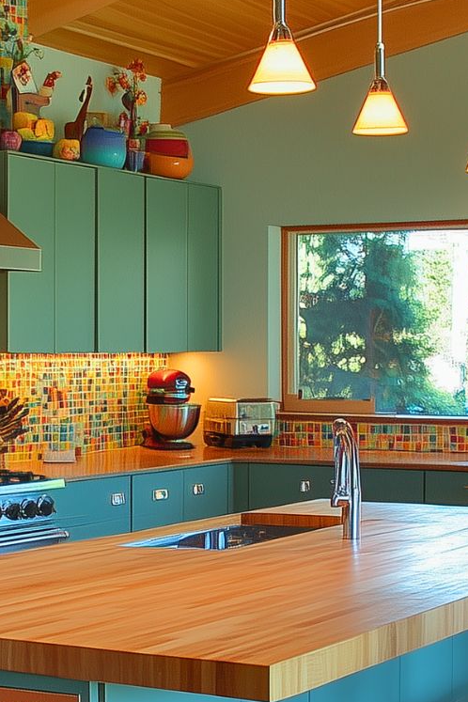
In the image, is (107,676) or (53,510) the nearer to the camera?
(107,676)

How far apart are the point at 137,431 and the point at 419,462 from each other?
65.8 inches

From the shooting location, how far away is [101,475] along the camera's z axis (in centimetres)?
621

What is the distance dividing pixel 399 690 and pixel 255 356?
14.2 feet

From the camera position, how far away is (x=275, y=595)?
2924 millimetres

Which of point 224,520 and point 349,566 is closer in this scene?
point 349,566

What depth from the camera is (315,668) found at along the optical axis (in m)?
2.33

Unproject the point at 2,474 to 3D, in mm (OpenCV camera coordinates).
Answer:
(-885, 471, 5723)

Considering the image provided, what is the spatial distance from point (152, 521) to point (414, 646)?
156 inches

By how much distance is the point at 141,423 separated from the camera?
306 inches

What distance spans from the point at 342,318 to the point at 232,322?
22.7 inches

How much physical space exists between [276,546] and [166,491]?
294 centimetres

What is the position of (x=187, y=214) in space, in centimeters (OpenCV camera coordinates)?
(-23, -68, 755)

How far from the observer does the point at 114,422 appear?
7546 millimetres

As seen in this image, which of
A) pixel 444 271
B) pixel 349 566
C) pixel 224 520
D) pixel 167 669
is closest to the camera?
pixel 167 669

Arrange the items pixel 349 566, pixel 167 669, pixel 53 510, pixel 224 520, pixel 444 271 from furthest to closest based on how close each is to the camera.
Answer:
1. pixel 444 271
2. pixel 53 510
3. pixel 224 520
4. pixel 349 566
5. pixel 167 669

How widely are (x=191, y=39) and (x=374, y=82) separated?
391cm

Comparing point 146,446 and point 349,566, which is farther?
point 146,446

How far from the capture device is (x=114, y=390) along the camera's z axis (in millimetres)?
7568

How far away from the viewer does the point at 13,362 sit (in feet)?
22.6

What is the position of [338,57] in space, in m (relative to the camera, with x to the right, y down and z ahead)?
(0.52, -1.45, 7.53)

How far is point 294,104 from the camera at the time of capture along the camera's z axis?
25.2 feet

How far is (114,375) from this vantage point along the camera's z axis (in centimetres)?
756
